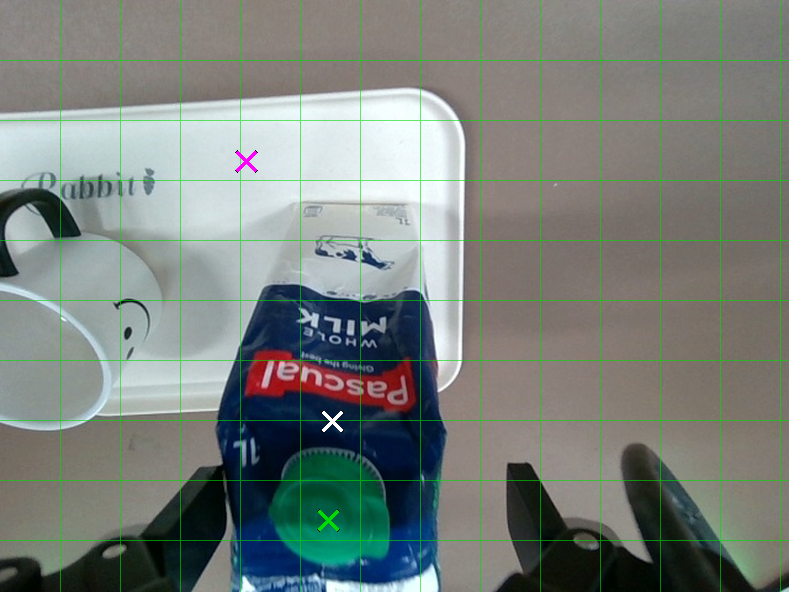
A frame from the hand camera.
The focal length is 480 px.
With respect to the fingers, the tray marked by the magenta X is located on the left.
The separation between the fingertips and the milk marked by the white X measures 4.2cm.
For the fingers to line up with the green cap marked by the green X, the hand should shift 0.7cm left.
